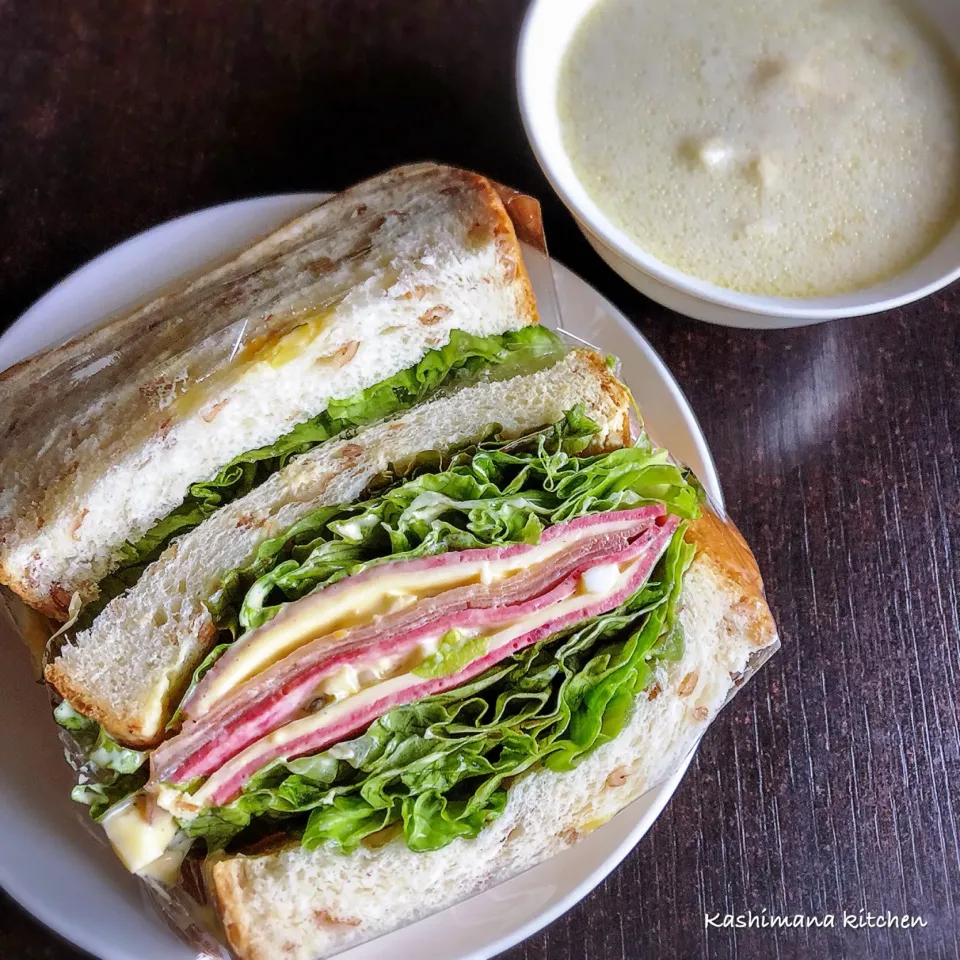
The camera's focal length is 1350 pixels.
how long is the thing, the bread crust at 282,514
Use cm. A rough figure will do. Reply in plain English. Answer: About 12 centimetres.
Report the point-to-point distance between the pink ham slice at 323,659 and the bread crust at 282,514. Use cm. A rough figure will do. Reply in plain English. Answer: Roughly 3 centimetres.
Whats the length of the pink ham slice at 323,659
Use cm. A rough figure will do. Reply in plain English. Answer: It comes to about 10 centimetres.
